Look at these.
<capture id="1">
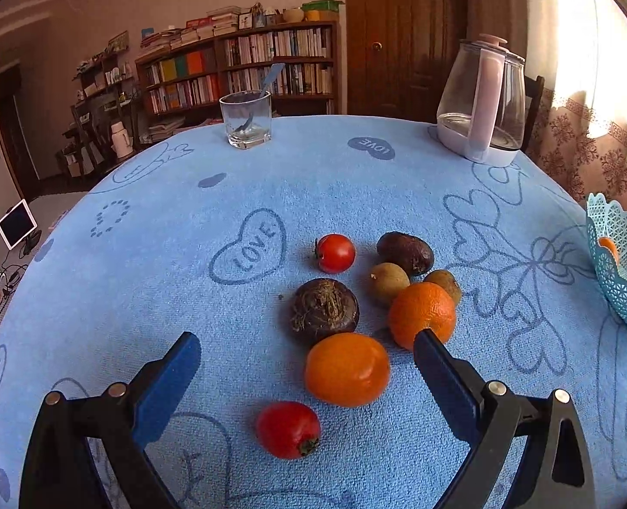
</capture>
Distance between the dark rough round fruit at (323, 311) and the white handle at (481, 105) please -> 30.6 cm
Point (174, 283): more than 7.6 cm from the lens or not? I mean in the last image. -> yes
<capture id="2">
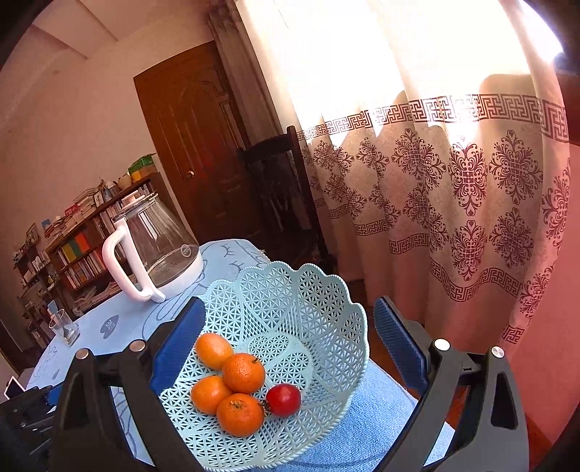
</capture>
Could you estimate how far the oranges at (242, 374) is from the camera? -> 15.6 cm
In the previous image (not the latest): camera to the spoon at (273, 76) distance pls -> 28.1 cm
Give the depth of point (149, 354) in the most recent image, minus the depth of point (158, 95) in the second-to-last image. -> -162.0 cm
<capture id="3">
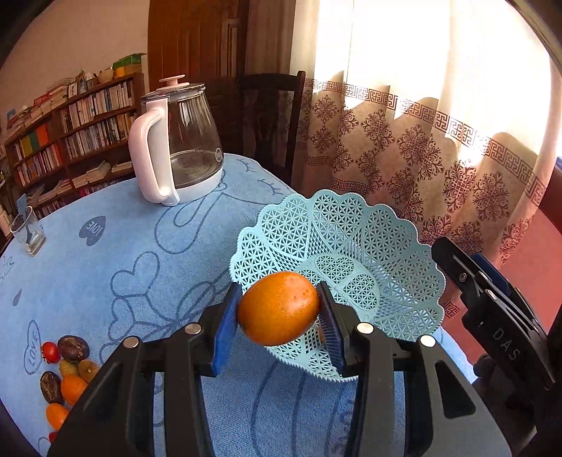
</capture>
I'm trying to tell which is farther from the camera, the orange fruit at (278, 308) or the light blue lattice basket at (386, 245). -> the light blue lattice basket
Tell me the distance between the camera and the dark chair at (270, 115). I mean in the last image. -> 104.9 cm
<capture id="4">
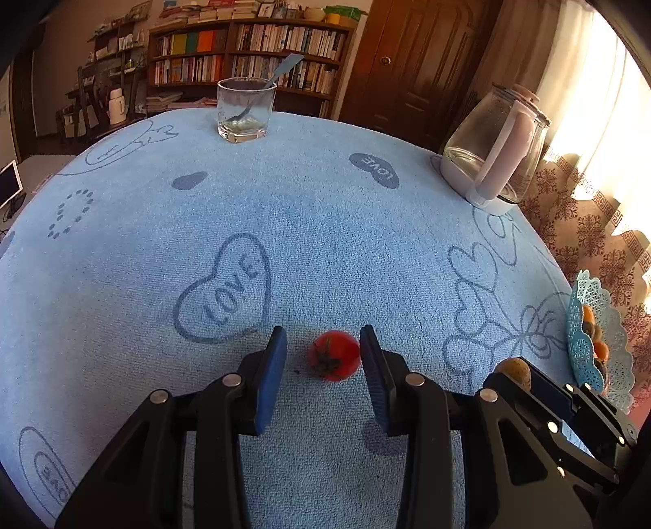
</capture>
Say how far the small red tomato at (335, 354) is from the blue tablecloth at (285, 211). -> 12.7 cm
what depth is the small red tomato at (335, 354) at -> 11.4 cm
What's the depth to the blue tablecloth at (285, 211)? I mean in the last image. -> 19.9 cm
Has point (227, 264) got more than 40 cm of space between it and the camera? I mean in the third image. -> no
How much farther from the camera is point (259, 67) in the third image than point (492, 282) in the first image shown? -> 97.9 cm
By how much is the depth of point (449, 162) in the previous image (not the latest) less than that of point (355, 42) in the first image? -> 98.7 cm
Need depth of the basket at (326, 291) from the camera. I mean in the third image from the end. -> 20.3 cm
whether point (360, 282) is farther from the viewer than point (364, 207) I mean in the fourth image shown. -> no
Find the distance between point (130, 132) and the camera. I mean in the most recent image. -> 24.2 cm
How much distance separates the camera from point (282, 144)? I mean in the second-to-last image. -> 113.8 cm
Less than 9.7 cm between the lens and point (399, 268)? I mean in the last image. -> no
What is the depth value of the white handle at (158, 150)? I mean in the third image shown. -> 25.6 cm
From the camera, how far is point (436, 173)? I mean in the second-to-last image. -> 45.1 cm
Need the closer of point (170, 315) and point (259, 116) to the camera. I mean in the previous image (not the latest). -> point (170, 315)
